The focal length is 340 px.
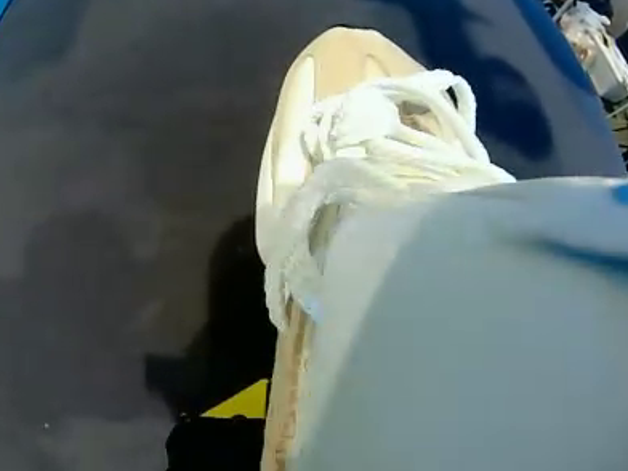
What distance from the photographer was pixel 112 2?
0.666ft

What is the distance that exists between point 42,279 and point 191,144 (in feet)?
0.400

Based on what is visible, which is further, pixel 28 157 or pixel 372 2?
pixel 372 2

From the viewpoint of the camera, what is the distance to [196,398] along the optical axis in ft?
0.492

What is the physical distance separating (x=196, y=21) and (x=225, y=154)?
0.395ft

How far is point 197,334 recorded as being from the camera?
0.158 meters

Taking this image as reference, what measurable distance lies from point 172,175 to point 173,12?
0.478 feet

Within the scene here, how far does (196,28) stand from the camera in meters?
0.200

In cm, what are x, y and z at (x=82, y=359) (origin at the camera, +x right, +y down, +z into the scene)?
(-12.6, 6.8, 14.5)

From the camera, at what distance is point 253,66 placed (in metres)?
0.196

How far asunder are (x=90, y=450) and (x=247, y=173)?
186 mm

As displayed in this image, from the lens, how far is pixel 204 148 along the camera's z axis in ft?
0.590

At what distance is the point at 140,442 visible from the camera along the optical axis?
0.457 feet

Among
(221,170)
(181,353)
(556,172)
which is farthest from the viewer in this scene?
(556,172)

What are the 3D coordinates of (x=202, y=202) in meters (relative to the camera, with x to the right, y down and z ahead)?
(-0.059, -0.018, 0.173)

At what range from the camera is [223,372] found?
15.5 centimetres

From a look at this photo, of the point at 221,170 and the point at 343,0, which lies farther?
the point at 343,0
